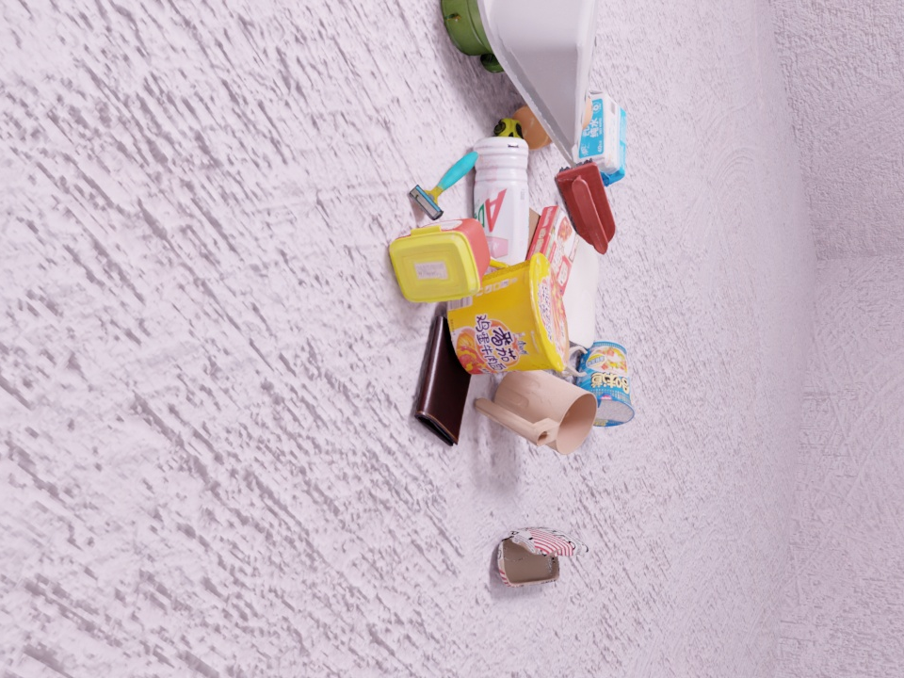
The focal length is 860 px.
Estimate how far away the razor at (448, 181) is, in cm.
98.8
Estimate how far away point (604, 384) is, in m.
1.265
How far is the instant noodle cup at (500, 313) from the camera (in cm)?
99.5
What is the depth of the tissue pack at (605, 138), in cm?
136.2
